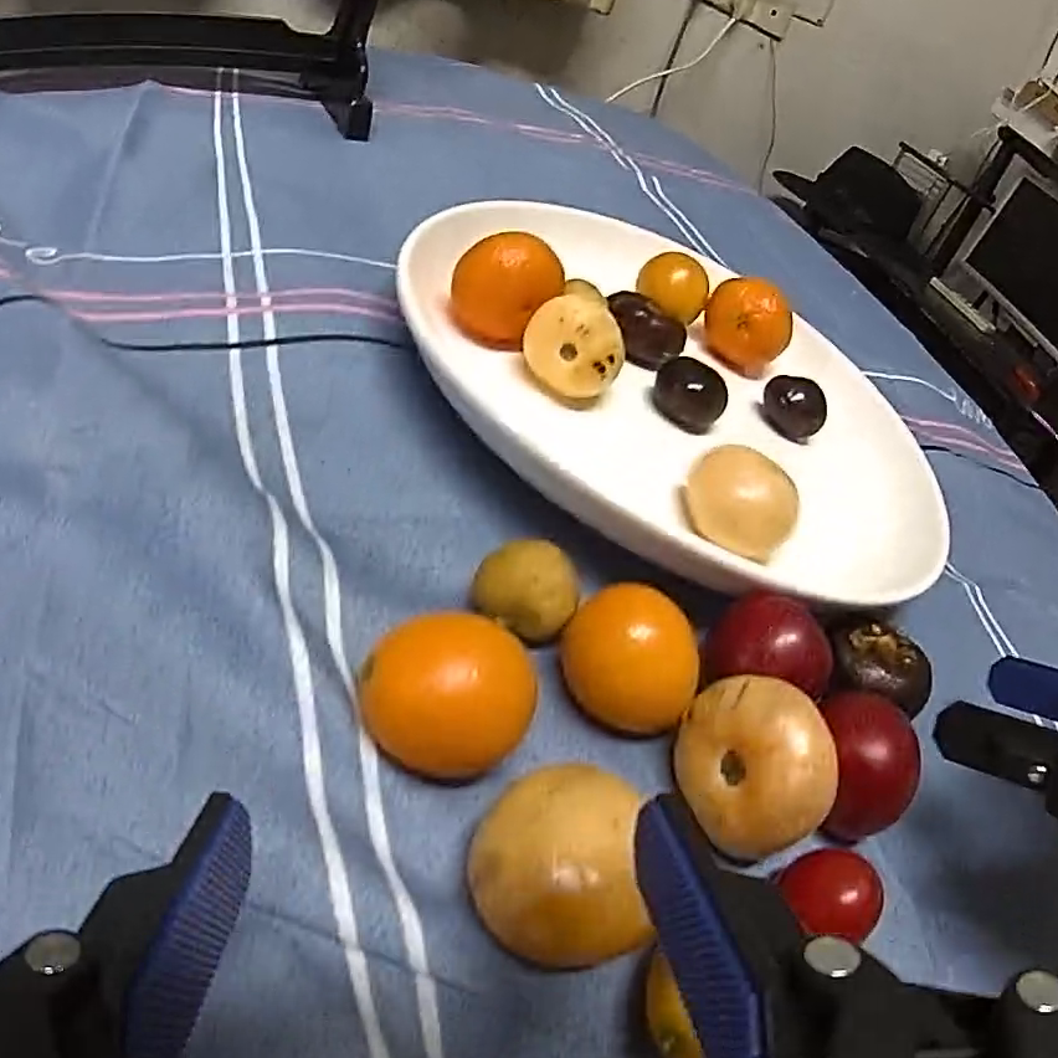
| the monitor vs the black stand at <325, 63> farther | the monitor |
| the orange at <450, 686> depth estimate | 158 millimeters |
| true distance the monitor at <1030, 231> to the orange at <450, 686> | 1692 millimeters |
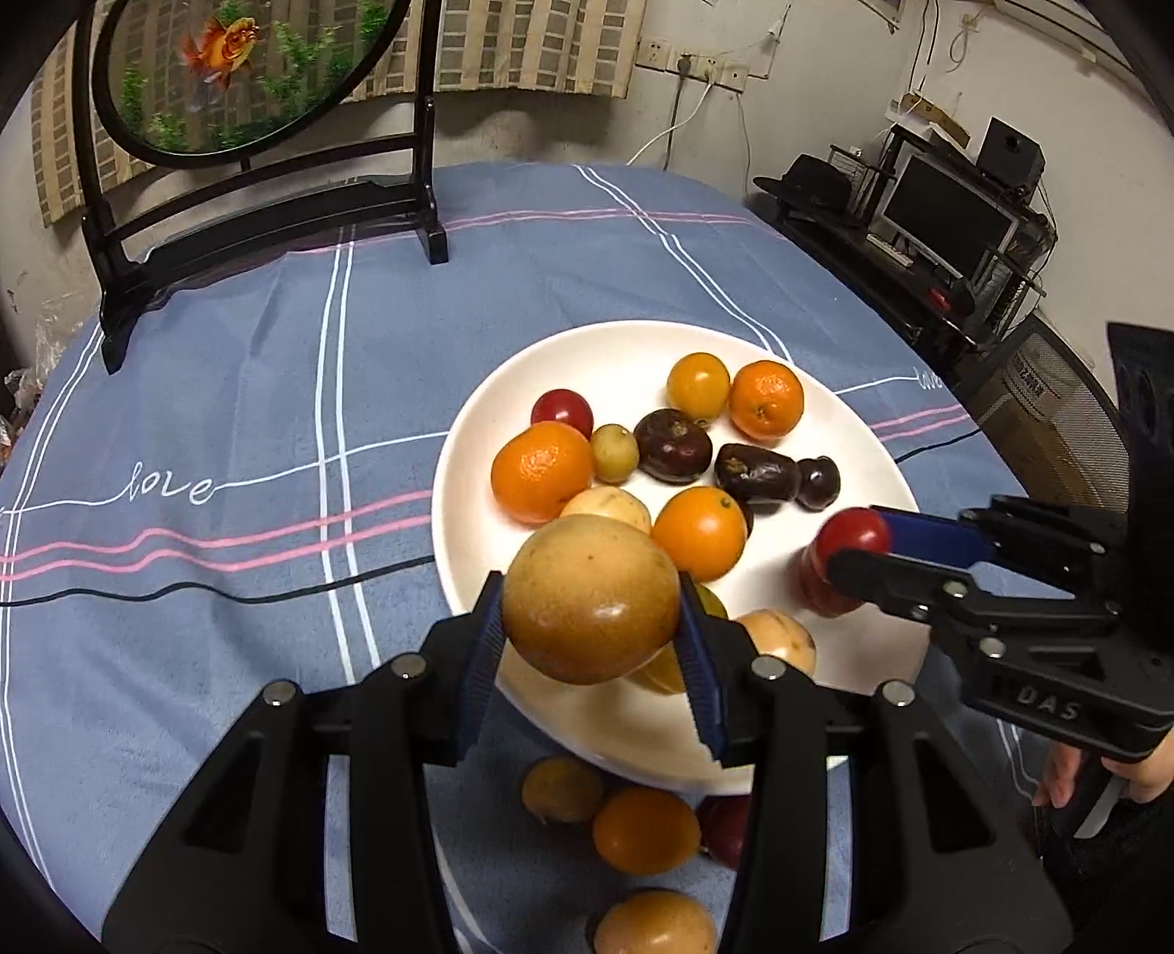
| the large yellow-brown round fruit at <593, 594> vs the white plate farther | the white plate |
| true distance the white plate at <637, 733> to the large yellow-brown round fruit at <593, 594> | 82 millimeters |
